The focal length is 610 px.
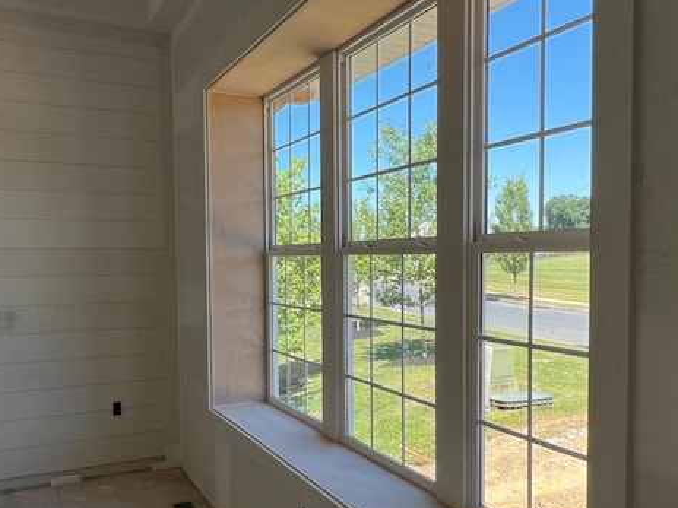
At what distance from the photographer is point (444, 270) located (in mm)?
1984

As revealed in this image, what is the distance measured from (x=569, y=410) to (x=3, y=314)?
3.55 m

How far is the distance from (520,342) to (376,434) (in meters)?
0.98

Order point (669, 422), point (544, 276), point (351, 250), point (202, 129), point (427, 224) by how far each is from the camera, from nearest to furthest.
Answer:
point (669, 422), point (544, 276), point (427, 224), point (351, 250), point (202, 129)

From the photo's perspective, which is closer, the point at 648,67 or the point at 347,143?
the point at 648,67

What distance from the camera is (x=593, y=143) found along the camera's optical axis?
1.13 m

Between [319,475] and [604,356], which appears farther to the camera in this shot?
[319,475]

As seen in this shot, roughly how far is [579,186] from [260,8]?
1.70 meters

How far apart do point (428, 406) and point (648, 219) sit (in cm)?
130

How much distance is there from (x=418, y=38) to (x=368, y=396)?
1.42m

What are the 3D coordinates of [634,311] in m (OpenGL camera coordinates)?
(0.52, -0.10, -1.05)

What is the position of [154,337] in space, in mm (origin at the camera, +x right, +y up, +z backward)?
(-1262, -579, -4237)

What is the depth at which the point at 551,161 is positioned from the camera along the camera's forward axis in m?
1.65

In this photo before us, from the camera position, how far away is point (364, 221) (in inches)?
102

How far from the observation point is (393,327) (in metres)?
2.38

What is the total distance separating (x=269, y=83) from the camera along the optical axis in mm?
3387

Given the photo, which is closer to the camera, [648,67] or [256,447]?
[648,67]

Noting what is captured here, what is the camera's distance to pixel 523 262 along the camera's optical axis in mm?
1736

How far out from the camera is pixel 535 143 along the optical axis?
171cm

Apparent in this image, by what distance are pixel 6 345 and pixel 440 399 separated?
3.05m

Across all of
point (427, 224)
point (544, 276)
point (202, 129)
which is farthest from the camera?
point (202, 129)

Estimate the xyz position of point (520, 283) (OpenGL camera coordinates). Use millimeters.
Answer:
(523, -87, -1741)

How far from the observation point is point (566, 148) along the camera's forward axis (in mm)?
1609
